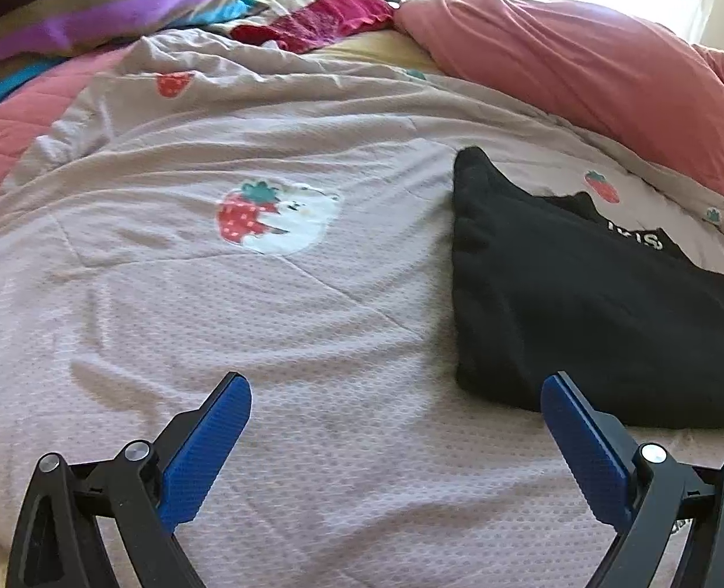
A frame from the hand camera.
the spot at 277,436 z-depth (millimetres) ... 147
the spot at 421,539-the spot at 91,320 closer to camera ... spot at 421,539
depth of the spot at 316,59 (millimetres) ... 441
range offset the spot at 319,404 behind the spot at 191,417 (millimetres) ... 76
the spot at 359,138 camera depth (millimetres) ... 346
